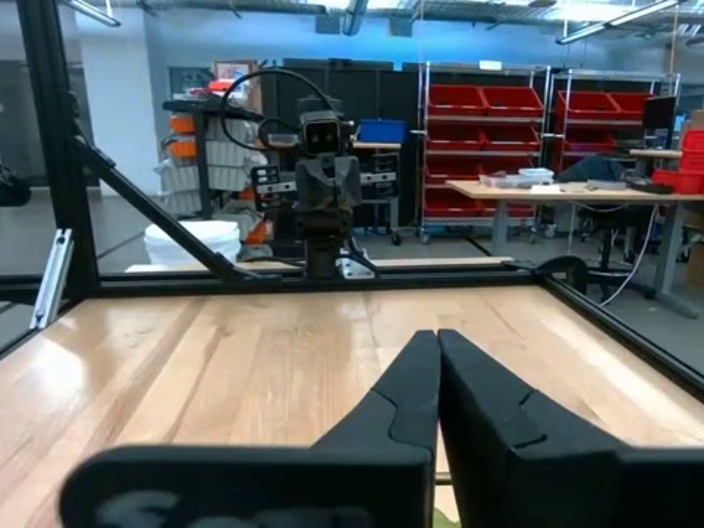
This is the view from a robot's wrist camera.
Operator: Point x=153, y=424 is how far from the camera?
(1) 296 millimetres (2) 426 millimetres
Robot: (2) 426 millimetres
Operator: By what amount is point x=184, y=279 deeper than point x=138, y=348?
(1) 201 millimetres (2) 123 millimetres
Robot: (1) 201 millimetres
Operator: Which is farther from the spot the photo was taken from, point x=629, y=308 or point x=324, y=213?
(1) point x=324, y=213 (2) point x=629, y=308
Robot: (2) point x=629, y=308
